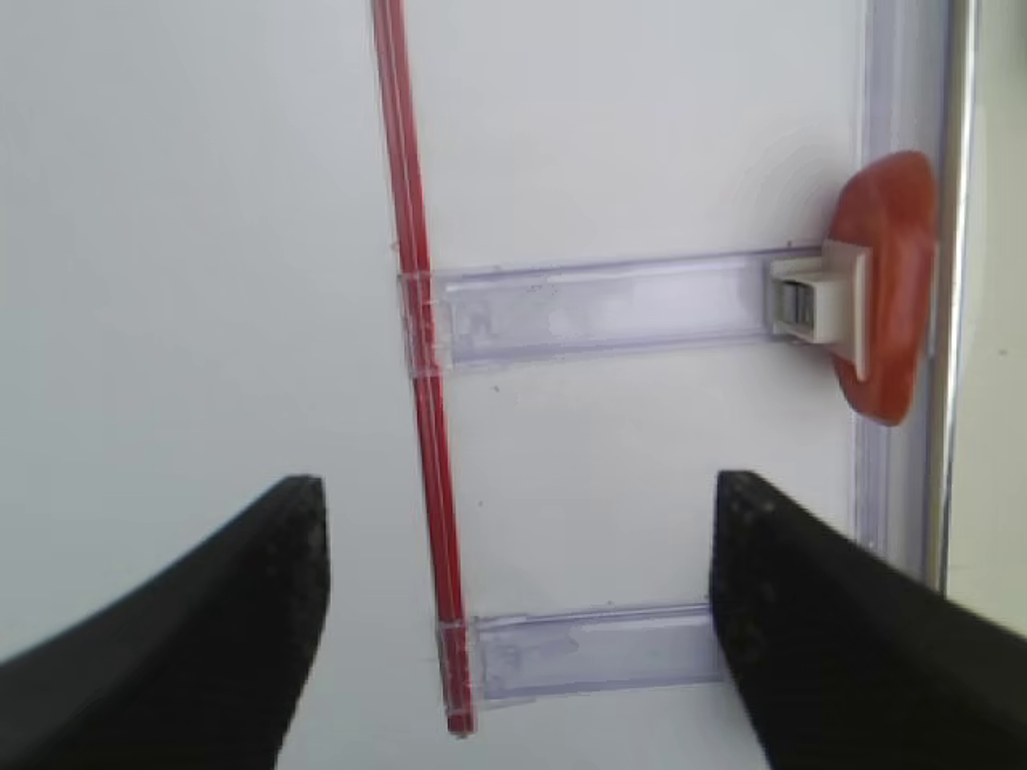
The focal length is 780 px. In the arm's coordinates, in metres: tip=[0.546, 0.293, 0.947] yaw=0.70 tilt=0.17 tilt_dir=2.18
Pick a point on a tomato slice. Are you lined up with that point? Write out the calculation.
Tomato slice: pixel (886, 212)
Where the gripper would land: (506, 326)
Error right in the picture ~ 0.108 m
Error up in the picture ~ 0.043 m
Picture right, in the arm's axes = (cos(yaw), sin(yaw)) = (cos(0.70), sin(0.70)) = (0.765, 0.644)
Picture up, in the arm's axes = (-sin(yaw), cos(yaw)) = (-0.644, 0.765)
Move = error right * picture right + error up * picture up = 0.108 * (0.765, 0.644) + 0.043 * (-0.644, 0.765) = (0.055, 0.102) m
Goal = tip + move = (0.546, 0.293) + (0.055, 0.102) = (0.601, 0.395) m
Length of the move = sqrt(0.055**2 + 0.102**2) = 0.116 m
Lined up (within 0.02 m)? 0.116 >= 0.02, so no
